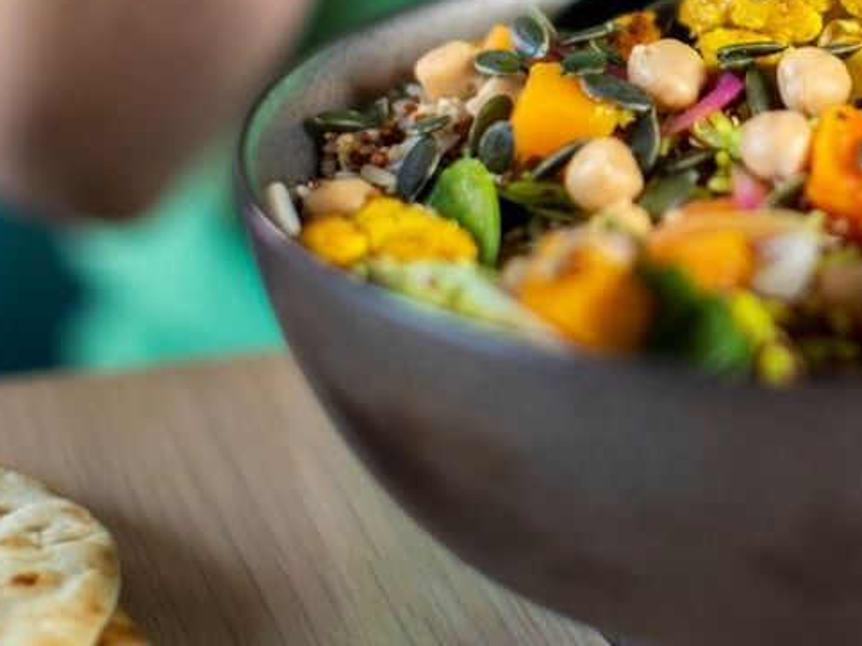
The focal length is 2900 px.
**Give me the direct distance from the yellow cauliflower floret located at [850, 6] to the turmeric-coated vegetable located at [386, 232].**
9.0cm

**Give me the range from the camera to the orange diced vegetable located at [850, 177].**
44.4cm

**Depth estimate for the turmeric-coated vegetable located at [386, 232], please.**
43.5cm

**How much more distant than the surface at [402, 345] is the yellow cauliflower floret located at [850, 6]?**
7.9cm

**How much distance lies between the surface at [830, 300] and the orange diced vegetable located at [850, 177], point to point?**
2.7cm

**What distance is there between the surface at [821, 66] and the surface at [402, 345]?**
9.3cm

